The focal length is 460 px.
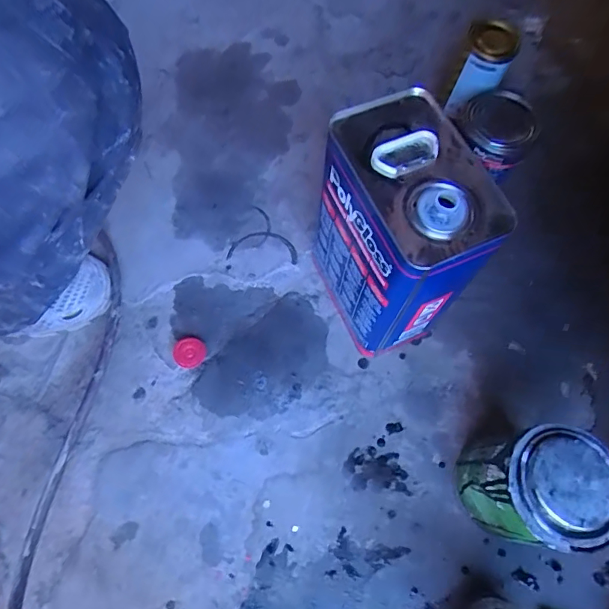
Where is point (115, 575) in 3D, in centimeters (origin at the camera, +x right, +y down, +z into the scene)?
(-19.5, 28.0, 47.9)

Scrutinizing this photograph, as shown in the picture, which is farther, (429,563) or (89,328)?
(89,328)

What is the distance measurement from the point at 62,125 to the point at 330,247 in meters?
0.34

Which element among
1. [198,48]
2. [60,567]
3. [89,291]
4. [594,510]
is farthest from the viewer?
[198,48]

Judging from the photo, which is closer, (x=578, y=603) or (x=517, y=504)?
(x=517, y=504)

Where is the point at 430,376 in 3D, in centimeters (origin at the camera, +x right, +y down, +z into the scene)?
(15.7, 9.0, 57.5)

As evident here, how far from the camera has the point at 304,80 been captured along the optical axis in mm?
736

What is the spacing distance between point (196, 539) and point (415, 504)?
0.24 m

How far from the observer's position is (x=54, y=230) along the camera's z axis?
27.8 centimetres

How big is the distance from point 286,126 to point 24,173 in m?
0.53

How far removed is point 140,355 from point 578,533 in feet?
1.61

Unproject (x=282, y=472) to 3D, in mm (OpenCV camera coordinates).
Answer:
(-25, 189, 521)

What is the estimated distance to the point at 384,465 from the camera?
0.53m

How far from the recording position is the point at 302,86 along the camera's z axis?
0.72 meters

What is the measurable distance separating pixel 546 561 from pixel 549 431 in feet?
0.63

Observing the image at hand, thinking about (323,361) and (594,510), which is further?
(323,361)

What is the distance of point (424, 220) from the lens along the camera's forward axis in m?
0.38

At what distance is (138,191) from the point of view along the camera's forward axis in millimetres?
652

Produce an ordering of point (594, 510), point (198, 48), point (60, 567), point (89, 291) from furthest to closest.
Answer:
point (198, 48)
point (89, 291)
point (60, 567)
point (594, 510)

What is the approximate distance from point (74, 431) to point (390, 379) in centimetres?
36.3

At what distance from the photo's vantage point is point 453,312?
0.62 meters

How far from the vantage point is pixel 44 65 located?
20.6cm

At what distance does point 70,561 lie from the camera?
48.1 centimetres
